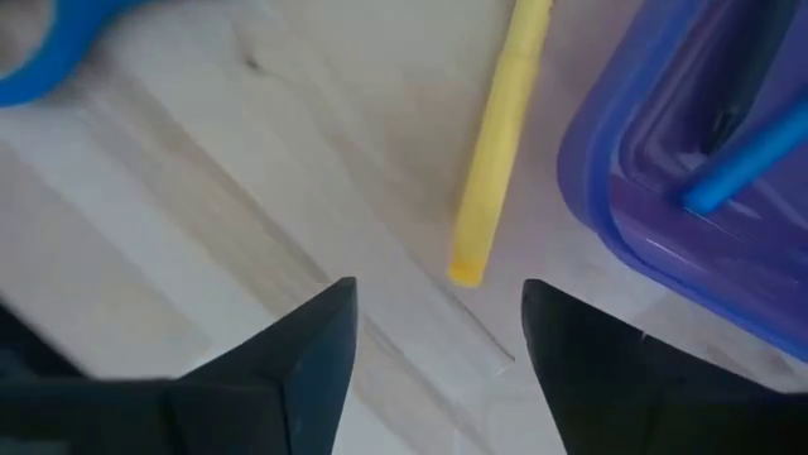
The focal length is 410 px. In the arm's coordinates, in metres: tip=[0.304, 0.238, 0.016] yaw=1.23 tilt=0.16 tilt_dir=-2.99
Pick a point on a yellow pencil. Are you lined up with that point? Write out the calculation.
Yellow pencil: pixel (518, 67)
Where the gripper would land: (444, 268)
Offset right in the picture ~ 0.019 m
Offset up in the picture ~ 0.060 m
Picture right, in the arm's axes = (cos(yaw), sin(yaw)) = (cos(1.23), sin(1.23)) = (0.334, 0.942)
Picture up, in the arm's axes = (-sin(yaw), cos(yaw)) = (-0.942, 0.334)
Move = offset right * picture right + offset up * picture up = 0.019 * (0.334, 0.942) + 0.060 * (-0.942, 0.334) = (-0.050, 0.038) m
New position = tip + move = (0.304, 0.238) + (-0.050, 0.038) = (0.254, 0.276) m
Length of the move = sqrt((-0.050)**2 + 0.038**2) = 0.063 m
Lined up (within 0.02 m)? 0.063 >= 0.02, so no
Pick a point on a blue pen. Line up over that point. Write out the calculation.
Blue pen: pixel (748, 162)
Where the gripper would land: (444, 268)
Offset right in the picture ~ 0.083 m
Offset up in the picture ~ 0.035 m
Picture right, in the arm's axes = (cos(yaw), sin(yaw)) = (cos(1.23), sin(1.23)) = (0.334, 0.942)
Picture up, in the arm's axes = (-sin(yaw), cos(yaw)) = (-0.942, 0.334)
Move = offset right * picture right + offset up * picture up = 0.083 * (0.334, 0.942) + 0.035 * (-0.942, 0.334) = (-0.005, 0.090) m
New position = tip + move = (0.304, 0.238) + (-0.005, 0.090) = (0.299, 0.328) m
Length of the move = sqrt((-0.005)**2 + 0.090**2) = 0.090 m
Lined up to begin with (within 0.02 m)? 0.090 >= 0.02, so no
